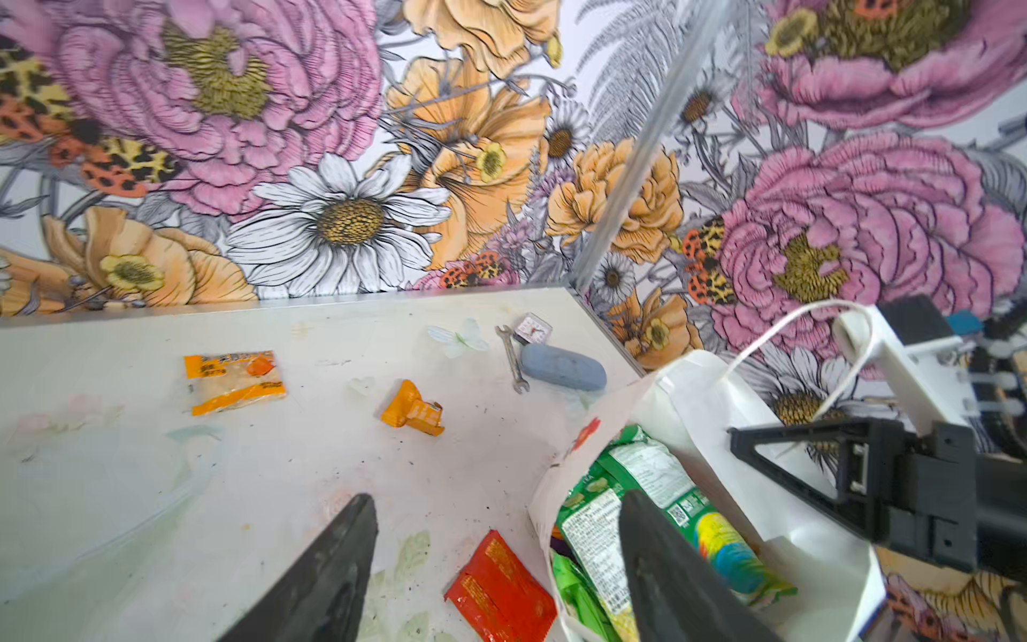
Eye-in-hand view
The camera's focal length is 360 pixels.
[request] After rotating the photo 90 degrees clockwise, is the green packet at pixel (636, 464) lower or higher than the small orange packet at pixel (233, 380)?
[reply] lower
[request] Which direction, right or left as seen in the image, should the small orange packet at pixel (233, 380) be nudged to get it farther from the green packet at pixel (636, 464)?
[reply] left
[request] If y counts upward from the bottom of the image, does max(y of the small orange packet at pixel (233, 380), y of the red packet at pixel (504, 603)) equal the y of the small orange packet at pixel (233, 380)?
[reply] yes
